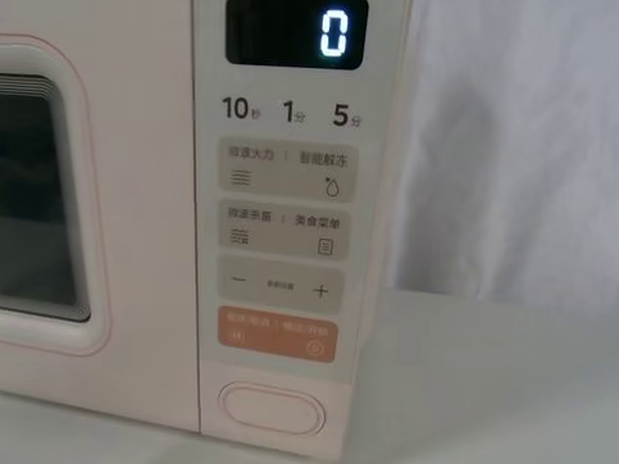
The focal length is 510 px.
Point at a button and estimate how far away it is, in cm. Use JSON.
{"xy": [259, 406], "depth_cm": 27.0}
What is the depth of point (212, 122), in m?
0.208
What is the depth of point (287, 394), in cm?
26.1
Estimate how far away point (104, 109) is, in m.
0.218
